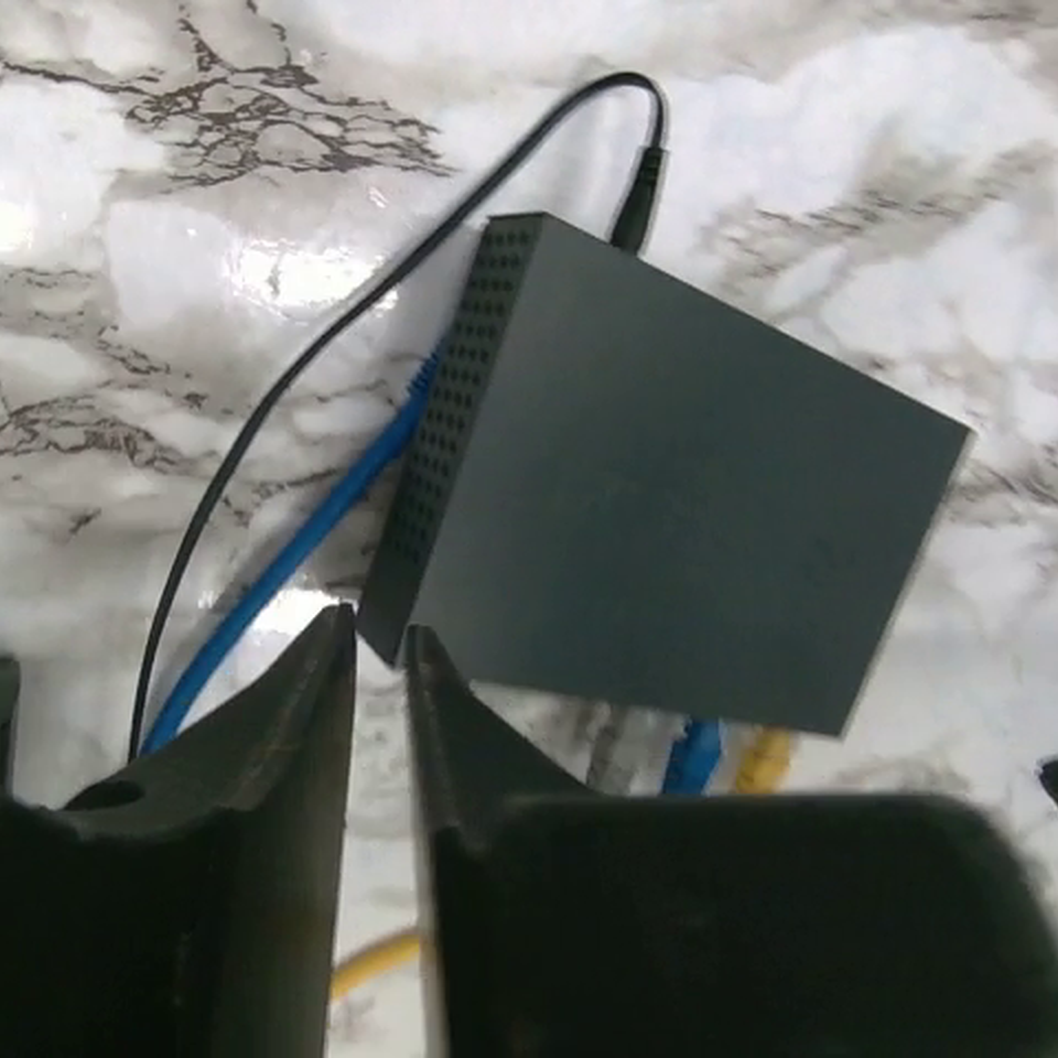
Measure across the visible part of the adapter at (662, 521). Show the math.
Actual size ≈ 9.8 cm
Edges: (603, 697), (734, 308)
Size in the image = sqrt((734 - 603)^2 + (697 - 308)^2) = 410 px
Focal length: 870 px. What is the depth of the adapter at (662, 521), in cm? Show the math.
Depth = focal length * actual size / size in the image = 870 * 9.8 / 410 = 20.8 cm
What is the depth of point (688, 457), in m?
0.206
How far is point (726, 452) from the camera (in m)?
0.210
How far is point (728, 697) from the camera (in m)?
0.233
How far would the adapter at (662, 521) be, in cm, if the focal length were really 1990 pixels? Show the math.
Depth = focal length * actual size / size in the image = 1990 * 9.8 / 410 = 47.6 cm
